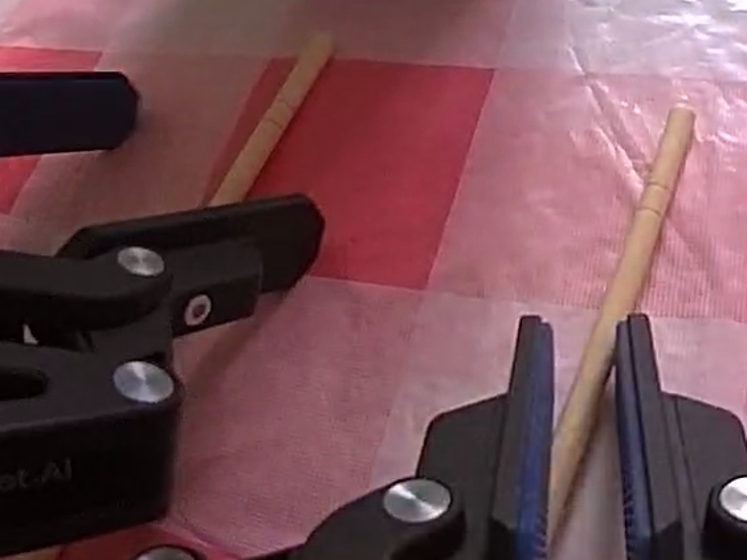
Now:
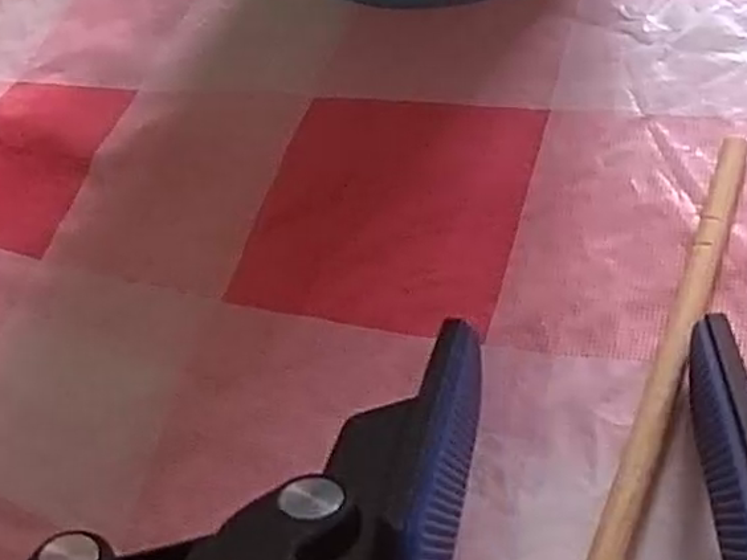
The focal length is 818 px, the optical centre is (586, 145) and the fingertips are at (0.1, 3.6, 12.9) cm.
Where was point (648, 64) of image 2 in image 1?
[592, 25]
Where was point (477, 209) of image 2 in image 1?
[421, 163]
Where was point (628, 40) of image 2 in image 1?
[574, 2]
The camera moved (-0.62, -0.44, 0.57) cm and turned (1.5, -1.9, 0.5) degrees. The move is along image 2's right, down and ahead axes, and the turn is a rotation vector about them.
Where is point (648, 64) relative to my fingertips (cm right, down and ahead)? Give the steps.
Same point in image 1: (592, 25)
Lens distortion: small
With the camera's turn undone = (592, 25) rotated by (-1.5, 1.9, -0.5) degrees = (618, 47)
Disparity in x = 618 - 648 = -30 px
Pixels from centre = 618 - 586 = 32 px
Depth = (focal length * move right - pixels from centre * move ahead) / disparity = (818 * (-0.62) - 32 * 0.57) / (-30) = (-507.16 - 18.24) / (-30) = -525.4 / (-30) = 17.5 cm
Right of the camera = (x - centre x) * depth / focal length = (648 - 586) * 17.5 / 818 = 1.3 cm
Down from the camera = (y - centre y) * depth / focal length = (64 - 145) * 17.5 / 818 = -1.7 cm
Offset = (right, down, depth) - fingertips = (1.3, -1.7, 17.5) - (0.1, 3.6, 12.9) = (1.2, -5.3, 4.6) cm
Between the fingers? no
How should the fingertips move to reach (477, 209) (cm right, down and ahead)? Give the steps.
Same point in image 1: (421, 163)
Lens distortion: small
With the camera's turn undone = (421, 163) rotated by (-1.5, 1.9, -0.5) degrees = (449, 186)
Disparity in x = 449 - 477 = -28 px
Pixels from centre = 449 - 586 = -137 px
Depth = (focal length * move right - pixels from centre * move ahead) / disparity = (818 * (-0.62) - (-137) * 0.57) / (-28) = (-507.16 - (-78.09)) / (-28) = -429.07 / (-28) = 15.3 cm
Right of the camera = (x - centre x) * depth / focal length = (477 - 586) * 15.3 / 818 = -2.0 cm
Down from the camera = (y - centre y) * depth / focal length = (209 - 145) * 15.3 / 818 = 1.2 cm
Offset = (right, down, depth) - fingertips = (-2.0, 1.2, 15.3) - (0.1, 3.6, 12.9) = (-2.1, -2.4, 2.4) cm
Between the fingers? no
